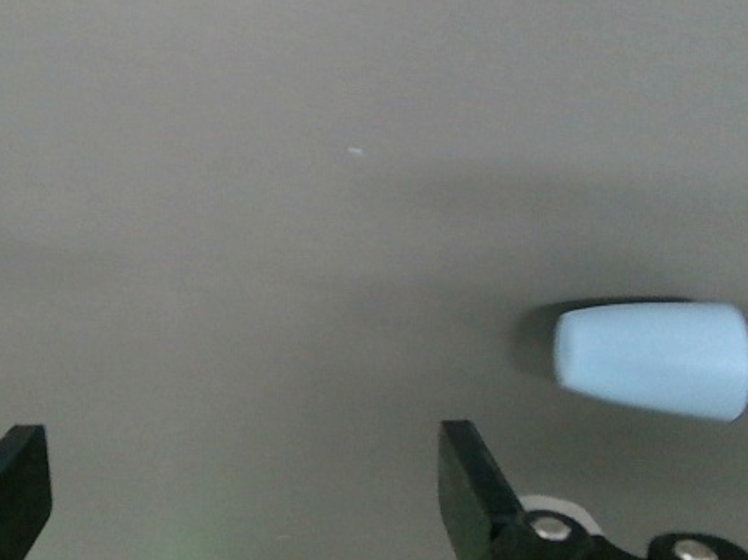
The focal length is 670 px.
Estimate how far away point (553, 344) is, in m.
0.503
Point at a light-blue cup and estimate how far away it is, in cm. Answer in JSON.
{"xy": [657, 356], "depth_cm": 42.9}
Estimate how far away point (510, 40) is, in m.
0.443
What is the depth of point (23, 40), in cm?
47.8
